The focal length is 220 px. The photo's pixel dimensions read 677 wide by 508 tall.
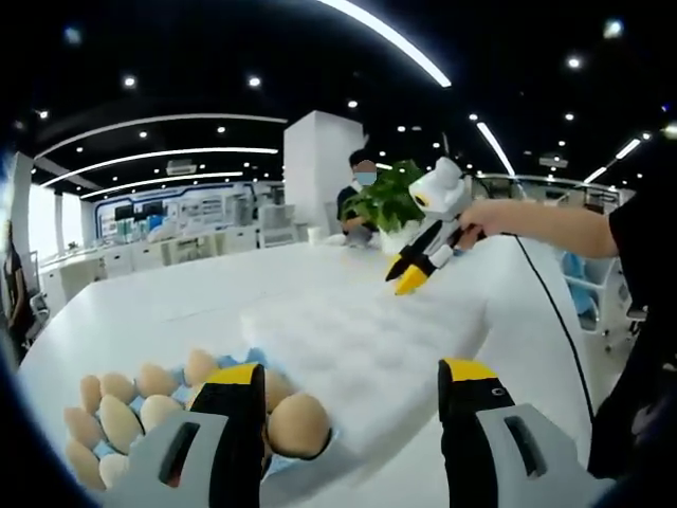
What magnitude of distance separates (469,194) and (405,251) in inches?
5.41

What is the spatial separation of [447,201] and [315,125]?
11.573 ft

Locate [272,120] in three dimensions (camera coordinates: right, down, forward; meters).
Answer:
(-1.358, -2.543, 3.377)

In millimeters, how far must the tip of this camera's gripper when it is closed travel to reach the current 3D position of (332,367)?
84

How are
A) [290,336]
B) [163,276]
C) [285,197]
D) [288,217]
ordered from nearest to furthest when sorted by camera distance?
1. [290,336]
2. [163,276]
3. [288,217]
4. [285,197]

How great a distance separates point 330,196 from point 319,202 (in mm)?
216

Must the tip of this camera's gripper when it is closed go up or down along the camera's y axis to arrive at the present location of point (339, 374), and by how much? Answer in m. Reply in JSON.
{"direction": "down", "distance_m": 0.051}

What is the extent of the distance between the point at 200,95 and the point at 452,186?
12.243ft

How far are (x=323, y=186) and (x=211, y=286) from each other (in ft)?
10.049

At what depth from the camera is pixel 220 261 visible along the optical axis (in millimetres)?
820

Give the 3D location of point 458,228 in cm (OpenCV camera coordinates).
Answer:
(15.9, -4.5, 29.0)

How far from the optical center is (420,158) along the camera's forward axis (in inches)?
188.56

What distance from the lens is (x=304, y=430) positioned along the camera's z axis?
0.353 feet

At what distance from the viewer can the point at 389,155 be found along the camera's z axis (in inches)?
198.81

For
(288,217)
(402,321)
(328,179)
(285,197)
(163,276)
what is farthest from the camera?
(285,197)

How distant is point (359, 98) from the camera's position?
9.809 feet

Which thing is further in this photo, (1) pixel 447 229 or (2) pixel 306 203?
(2) pixel 306 203

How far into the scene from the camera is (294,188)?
3.710 meters

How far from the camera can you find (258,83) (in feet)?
6.459

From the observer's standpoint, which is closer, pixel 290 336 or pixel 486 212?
pixel 290 336

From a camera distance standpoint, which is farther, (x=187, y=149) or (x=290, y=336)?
(x=187, y=149)

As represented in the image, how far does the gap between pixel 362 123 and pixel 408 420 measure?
4.519 m

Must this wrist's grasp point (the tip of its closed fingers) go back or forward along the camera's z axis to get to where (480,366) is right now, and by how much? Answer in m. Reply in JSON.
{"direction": "back", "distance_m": 0.035}

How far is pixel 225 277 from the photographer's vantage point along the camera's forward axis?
0.586 metres

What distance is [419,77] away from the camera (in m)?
2.284

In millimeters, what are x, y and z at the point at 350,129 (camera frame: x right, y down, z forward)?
(68, -2291, 3505)

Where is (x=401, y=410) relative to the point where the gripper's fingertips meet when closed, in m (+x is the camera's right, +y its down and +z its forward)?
(0.044, 0.065, 0.017)
